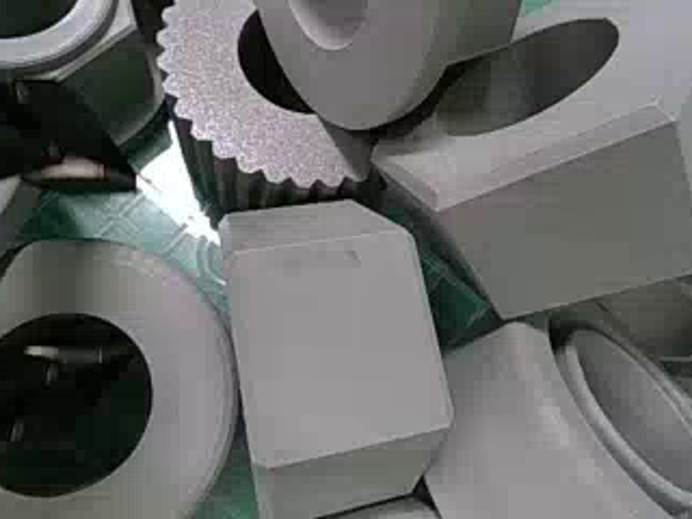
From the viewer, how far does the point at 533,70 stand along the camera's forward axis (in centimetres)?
15.1

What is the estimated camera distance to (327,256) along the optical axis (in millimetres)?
113

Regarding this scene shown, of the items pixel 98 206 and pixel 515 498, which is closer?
pixel 515 498

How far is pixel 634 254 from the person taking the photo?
0.368 ft

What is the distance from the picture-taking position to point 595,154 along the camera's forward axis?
9.7 cm

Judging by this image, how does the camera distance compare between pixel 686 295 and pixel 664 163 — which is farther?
pixel 686 295

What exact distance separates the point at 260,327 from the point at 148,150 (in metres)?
0.139

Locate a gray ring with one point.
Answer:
(189, 357)

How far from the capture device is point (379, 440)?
0.347 feet

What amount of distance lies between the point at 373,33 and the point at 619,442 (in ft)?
0.412

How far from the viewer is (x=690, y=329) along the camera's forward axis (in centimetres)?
16.5

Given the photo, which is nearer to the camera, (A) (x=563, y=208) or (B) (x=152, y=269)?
(A) (x=563, y=208)

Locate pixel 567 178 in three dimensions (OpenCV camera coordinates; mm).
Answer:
(48, -17, 102)

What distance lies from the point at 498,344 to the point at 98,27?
0.174 meters

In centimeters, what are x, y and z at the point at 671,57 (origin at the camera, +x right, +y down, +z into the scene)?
(6.8, -4.2, 10.0)

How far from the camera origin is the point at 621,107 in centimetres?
9.7

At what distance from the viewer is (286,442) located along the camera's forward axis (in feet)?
0.334

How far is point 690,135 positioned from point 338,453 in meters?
0.098
